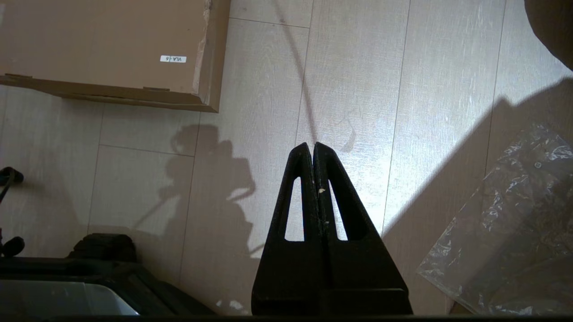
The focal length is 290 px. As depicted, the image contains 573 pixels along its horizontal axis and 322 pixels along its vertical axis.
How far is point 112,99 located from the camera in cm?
53.6

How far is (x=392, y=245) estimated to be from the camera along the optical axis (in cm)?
57.4

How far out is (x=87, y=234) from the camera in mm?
586

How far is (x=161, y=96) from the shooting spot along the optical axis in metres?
0.472

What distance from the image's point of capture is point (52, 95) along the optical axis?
1.835 feet

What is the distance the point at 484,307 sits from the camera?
1.844 ft

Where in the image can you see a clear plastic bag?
[506,232]

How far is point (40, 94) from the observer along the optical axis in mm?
584

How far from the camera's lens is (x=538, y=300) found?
551 mm

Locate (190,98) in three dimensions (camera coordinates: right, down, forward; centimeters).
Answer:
(-15.5, -10.2, 45.9)
